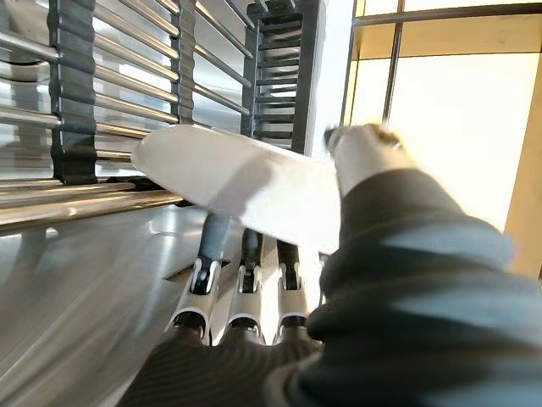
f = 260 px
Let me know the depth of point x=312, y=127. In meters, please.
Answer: About 0.286 m.
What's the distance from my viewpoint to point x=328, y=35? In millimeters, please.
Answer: It's 274 mm away.
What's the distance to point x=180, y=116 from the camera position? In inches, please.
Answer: It's about 7.8 in away.
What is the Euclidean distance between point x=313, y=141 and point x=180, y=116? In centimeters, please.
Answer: Around 15.1 cm, point to point.
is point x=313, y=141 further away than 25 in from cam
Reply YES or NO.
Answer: NO.
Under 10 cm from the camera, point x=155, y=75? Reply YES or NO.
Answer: NO.
